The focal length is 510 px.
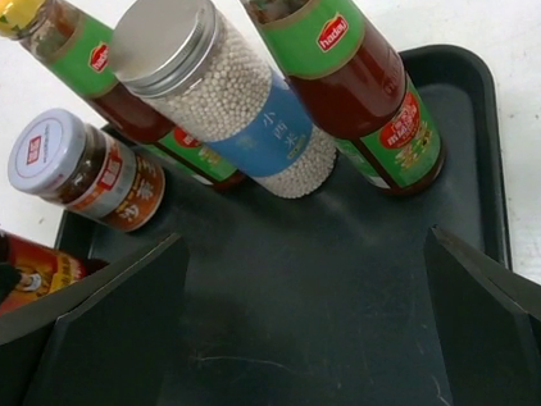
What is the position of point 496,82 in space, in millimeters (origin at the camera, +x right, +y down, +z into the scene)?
(141, -75, 298)

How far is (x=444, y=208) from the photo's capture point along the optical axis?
0.289 metres

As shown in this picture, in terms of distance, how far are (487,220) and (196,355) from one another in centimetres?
20.4

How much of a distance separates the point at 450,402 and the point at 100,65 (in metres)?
0.249

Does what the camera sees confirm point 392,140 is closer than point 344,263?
Yes

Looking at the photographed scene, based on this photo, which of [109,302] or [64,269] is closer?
[109,302]

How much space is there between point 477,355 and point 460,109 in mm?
238

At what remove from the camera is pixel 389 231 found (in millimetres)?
302

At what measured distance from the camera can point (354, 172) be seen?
0.329 m

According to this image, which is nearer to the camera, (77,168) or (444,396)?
(444,396)

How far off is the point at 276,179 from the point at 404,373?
13.5 cm

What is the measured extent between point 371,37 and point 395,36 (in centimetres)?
16.1

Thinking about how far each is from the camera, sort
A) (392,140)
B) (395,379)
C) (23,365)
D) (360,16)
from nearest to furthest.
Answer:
1. (23,365)
2. (360,16)
3. (392,140)
4. (395,379)

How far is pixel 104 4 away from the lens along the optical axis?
1.886 ft

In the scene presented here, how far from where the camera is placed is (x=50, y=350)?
81 mm

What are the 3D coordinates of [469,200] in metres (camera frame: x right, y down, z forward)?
(0.115, -0.001, 0.282)

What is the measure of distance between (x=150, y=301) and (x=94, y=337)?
0.028 m

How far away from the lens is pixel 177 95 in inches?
9.44

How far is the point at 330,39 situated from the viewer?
0.191 meters

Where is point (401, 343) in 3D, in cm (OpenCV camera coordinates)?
(7.2, 7.7, 27.4)

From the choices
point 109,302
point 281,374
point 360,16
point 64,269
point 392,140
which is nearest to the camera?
point 109,302

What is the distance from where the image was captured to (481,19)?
0.320 meters

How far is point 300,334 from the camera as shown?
0.309 meters
